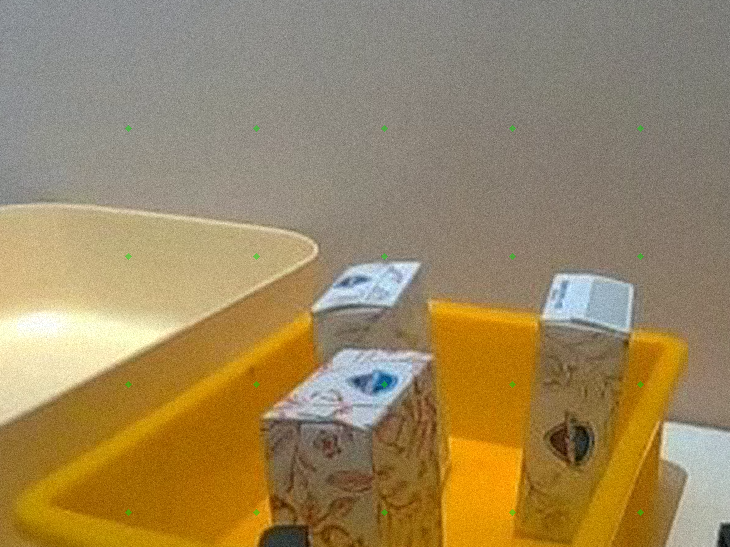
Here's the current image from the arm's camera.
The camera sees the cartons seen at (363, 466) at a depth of 0.28 meters.
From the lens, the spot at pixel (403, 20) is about 0.52 meters away.
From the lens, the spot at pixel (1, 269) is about 0.65 meters away.
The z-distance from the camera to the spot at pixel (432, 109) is 0.53 meters.
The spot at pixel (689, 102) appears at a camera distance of 0.47 meters.
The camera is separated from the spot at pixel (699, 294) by 0.49 meters.
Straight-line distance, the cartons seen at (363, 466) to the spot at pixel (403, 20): 0.31 meters.
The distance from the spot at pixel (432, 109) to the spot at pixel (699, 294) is 0.17 meters.
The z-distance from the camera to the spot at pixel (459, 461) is 0.47 meters.
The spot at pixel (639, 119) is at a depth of 0.48 meters.
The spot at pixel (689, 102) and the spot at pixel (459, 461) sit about 0.21 meters from each other.
